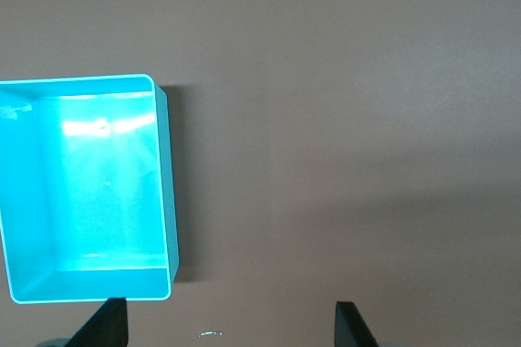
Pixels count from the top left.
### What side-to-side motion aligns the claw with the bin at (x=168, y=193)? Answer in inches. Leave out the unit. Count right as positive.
-4.8

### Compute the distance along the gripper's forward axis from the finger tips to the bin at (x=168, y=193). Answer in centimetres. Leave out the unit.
38.3

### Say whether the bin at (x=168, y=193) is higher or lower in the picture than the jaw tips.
higher

